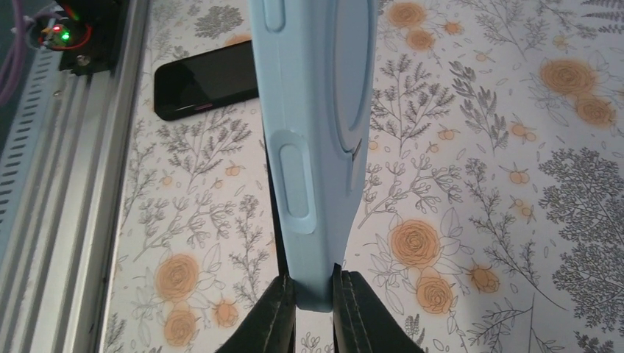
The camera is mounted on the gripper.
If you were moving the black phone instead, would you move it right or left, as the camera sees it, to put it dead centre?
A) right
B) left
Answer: A
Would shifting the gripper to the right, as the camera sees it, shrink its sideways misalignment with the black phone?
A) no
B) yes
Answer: A
